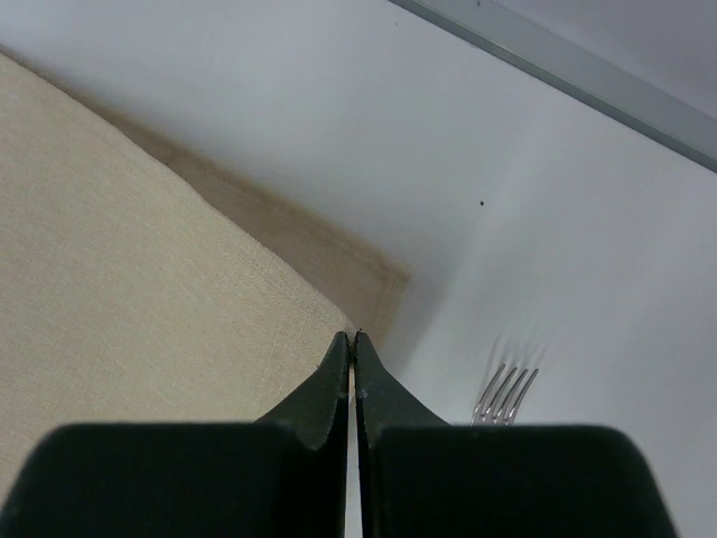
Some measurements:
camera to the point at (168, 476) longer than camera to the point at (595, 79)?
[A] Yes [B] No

B

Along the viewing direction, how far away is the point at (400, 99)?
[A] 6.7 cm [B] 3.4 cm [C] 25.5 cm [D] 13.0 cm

C

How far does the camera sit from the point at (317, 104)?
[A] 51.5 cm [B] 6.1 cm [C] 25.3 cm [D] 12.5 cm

C

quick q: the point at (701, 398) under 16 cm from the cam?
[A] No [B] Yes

A

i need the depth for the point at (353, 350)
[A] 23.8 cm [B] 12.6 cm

B

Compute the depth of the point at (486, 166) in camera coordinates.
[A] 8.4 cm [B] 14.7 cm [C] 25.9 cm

C

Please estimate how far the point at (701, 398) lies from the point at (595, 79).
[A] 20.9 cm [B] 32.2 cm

A

